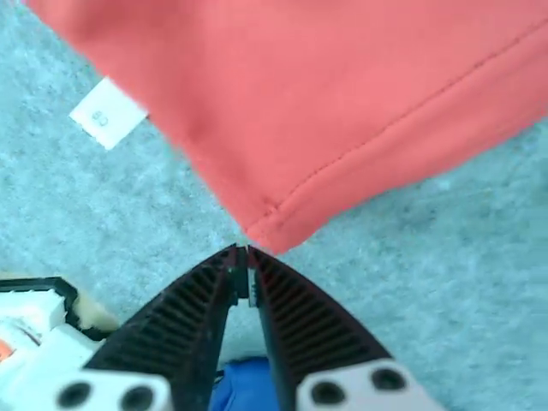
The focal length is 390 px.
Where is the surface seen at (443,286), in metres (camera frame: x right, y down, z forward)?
(0.082, 0.041, 0.185)

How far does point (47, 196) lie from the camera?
7.67 inches

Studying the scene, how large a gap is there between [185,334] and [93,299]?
0.170m

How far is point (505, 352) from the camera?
8.05 inches

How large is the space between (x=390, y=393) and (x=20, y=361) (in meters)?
0.262

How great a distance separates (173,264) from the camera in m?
0.205

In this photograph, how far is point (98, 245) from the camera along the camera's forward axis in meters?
0.208

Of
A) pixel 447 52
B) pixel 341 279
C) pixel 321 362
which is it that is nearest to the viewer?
pixel 321 362

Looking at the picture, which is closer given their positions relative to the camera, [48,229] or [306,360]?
[306,360]

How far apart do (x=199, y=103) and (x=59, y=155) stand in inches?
3.04

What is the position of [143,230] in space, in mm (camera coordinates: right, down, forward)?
(-63, 15, 195)

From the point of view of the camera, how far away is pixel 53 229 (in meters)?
0.207

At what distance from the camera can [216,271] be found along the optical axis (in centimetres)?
11.8

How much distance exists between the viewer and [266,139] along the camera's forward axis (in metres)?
0.149

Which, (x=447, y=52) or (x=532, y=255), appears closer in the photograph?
(x=447, y=52)

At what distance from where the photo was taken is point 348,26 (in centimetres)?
12.2

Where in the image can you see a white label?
(106, 115)

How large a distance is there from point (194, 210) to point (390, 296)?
105 mm
